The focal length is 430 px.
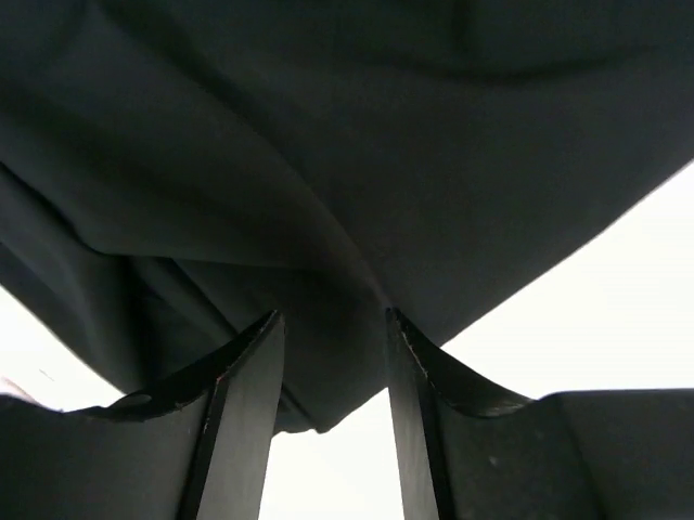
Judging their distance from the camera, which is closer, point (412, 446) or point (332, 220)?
point (412, 446)

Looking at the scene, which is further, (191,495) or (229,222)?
(229,222)

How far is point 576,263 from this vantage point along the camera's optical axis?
197mm

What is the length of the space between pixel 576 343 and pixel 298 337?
13.6 centimetres

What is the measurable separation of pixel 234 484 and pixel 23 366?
0.199 m

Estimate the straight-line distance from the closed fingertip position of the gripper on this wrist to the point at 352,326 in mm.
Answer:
48

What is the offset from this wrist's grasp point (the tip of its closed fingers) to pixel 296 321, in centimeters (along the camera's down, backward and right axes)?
(0.7, -4.4, -1.8)

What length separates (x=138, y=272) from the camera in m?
0.190

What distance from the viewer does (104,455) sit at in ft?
0.149

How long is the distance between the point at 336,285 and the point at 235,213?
0.053 metres

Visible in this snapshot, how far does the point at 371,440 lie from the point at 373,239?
0.377 ft

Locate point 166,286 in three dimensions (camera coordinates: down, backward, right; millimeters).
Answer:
(10, -190, -81)

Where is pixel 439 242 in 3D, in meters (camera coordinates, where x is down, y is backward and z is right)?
(-0.009, -0.184, 0.039)

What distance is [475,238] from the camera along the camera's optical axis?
0.184m

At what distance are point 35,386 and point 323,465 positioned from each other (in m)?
0.158

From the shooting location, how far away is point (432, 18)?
0.159 meters

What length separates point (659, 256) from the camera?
19.6cm

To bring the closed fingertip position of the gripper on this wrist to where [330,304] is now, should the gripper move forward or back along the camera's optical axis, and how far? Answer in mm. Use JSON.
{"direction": "forward", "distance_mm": 44}

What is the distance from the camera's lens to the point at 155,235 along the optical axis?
0.178 metres

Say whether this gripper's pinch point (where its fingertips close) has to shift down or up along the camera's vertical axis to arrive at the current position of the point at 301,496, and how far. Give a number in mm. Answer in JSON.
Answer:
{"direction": "down", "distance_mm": 114}

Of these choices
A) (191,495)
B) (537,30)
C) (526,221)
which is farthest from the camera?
(526,221)

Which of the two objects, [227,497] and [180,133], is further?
[180,133]

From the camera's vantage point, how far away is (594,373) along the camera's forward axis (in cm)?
21.5

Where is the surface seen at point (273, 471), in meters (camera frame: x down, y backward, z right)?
(0.116, -0.238, -0.042)

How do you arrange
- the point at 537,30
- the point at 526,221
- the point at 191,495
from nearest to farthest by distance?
the point at 191,495
the point at 537,30
the point at 526,221

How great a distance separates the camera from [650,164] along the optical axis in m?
0.176

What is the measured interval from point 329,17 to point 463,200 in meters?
0.088
